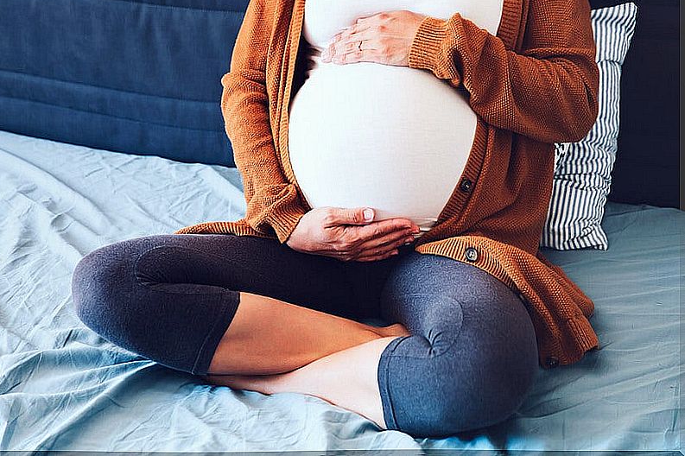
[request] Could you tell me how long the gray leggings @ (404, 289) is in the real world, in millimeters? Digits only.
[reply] 694
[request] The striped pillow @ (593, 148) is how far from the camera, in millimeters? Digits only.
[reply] 2456
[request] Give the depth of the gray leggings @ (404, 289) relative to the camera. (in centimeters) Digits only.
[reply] 201.9
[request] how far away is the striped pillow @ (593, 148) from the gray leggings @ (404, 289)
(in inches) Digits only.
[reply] 24.8
